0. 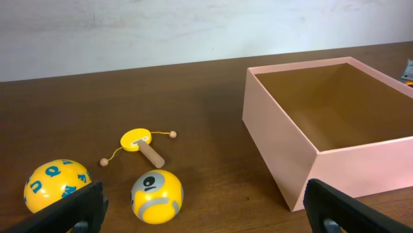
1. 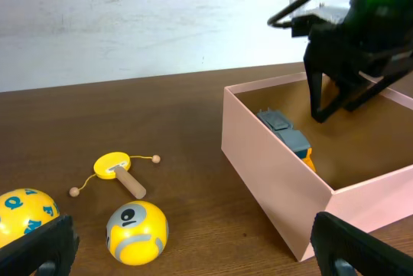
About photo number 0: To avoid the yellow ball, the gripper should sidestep right.
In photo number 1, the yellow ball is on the left.
